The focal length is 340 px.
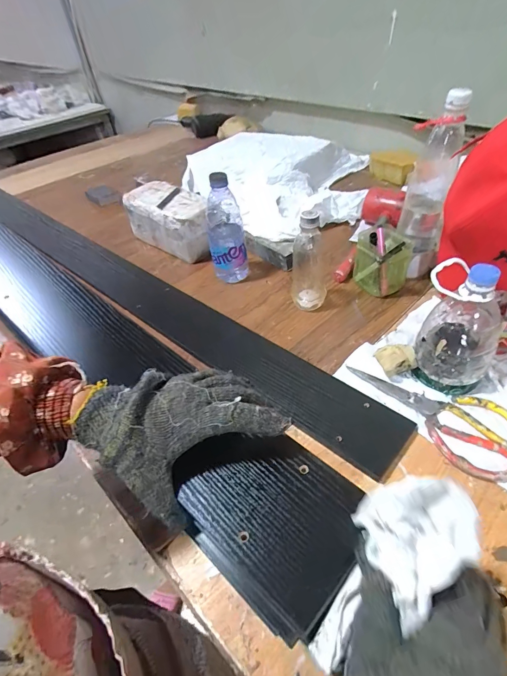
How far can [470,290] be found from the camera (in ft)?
1.39

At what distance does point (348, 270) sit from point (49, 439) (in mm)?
606

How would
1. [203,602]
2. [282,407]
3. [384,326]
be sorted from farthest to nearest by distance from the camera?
[384,326], [282,407], [203,602]

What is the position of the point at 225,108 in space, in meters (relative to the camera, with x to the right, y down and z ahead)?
(-0.119, -1.014, 1.665)

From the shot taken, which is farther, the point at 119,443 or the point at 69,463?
the point at 69,463

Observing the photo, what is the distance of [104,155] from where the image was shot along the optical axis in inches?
60.21

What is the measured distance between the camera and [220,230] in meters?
0.68

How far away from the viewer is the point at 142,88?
2.24 meters

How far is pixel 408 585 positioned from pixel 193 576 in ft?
0.82

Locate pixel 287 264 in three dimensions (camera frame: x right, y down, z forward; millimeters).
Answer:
(73, -149, 747)

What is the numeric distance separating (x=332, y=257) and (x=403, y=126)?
3.030ft

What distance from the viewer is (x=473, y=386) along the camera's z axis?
1.606ft

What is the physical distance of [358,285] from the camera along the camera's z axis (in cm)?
71.1

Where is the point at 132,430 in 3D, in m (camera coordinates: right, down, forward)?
(-0.089, 0.070, 0.251)

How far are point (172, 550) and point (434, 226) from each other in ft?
2.23

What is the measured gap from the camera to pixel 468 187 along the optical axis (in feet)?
1.61

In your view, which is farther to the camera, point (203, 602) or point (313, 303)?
point (313, 303)

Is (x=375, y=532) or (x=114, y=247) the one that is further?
(x=114, y=247)

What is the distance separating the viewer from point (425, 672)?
14.7 cm

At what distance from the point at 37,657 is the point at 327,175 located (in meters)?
1.23

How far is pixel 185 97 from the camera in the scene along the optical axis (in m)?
1.97

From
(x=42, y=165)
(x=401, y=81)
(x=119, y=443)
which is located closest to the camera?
(x=119, y=443)

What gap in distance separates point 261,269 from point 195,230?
160 mm
